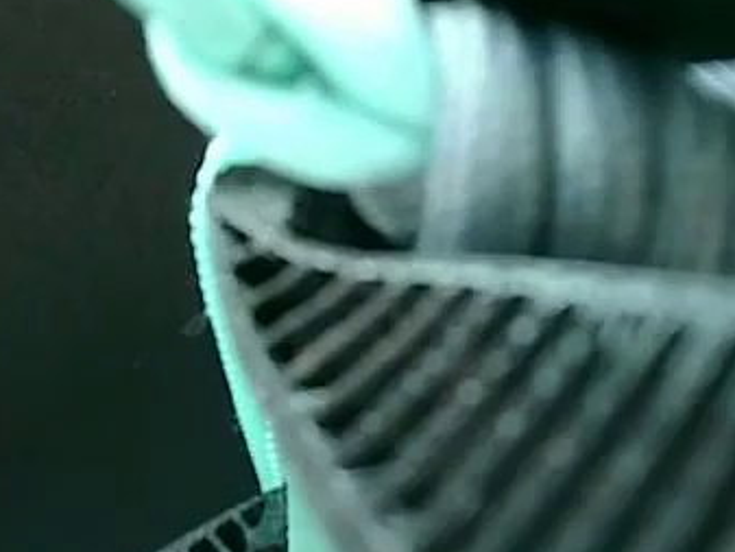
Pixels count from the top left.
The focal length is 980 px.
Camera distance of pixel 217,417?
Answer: 0.330 m.
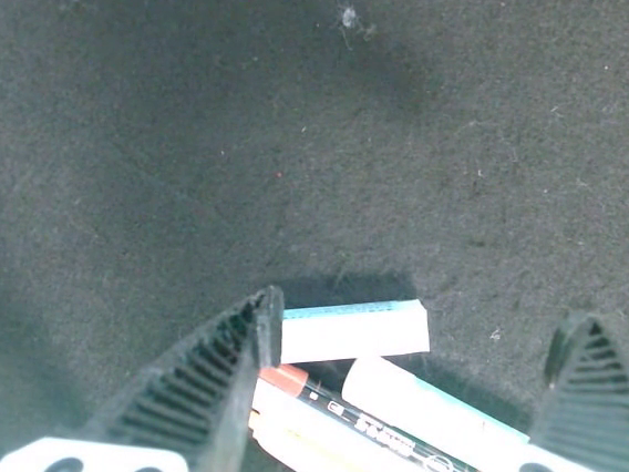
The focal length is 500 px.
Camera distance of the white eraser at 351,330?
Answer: 0.186 m.
